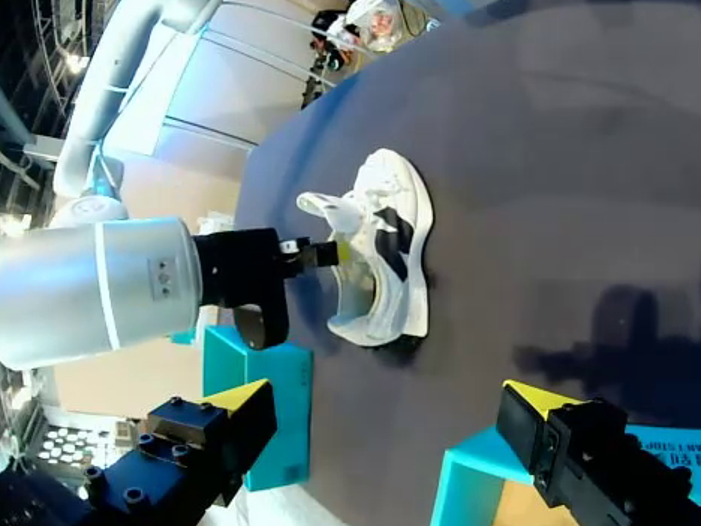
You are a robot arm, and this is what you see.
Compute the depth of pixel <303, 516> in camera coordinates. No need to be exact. 181 centimetres
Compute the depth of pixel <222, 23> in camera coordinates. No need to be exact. 196 centimetres
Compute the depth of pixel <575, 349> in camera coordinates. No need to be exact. 25 centimetres
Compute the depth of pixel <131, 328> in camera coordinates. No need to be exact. 19 centimetres
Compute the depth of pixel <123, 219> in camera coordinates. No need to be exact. 22 centimetres
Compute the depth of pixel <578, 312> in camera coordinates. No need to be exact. 26 centimetres
